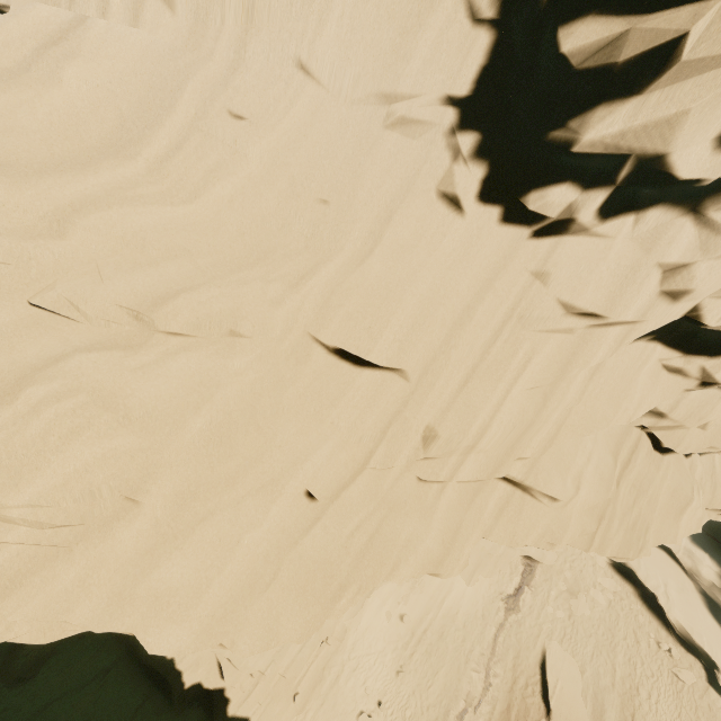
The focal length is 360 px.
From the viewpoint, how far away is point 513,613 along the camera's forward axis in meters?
21.7

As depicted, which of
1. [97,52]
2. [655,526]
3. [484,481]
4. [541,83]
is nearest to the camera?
[97,52]

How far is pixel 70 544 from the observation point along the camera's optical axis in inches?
204

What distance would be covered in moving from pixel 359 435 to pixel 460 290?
11.8 ft

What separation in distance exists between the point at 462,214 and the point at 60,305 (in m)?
7.10

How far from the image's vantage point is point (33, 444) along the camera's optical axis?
4.57m

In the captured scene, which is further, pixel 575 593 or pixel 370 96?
pixel 575 593

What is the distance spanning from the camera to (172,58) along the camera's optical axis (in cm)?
604

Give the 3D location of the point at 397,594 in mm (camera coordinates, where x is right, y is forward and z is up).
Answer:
(2190, 21562, -13982)

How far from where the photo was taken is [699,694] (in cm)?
1931

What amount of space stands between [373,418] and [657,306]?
622cm

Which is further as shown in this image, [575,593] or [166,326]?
[575,593]

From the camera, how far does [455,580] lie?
2220cm

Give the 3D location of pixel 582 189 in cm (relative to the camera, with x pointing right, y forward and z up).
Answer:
(410, 665, 315)

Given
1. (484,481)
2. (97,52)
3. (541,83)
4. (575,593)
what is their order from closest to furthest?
(97,52) → (541,83) → (484,481) → (575,593)

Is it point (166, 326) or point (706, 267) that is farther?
point (706, 267)

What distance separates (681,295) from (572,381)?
2.54 metres

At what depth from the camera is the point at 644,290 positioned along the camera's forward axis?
7.14 metres

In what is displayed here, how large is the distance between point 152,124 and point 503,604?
27.6m

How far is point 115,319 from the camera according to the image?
17.8 ft

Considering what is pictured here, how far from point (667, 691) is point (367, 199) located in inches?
1150

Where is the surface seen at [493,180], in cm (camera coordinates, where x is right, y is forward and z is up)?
(266, 719, 358)

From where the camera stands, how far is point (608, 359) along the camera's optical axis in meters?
8.36
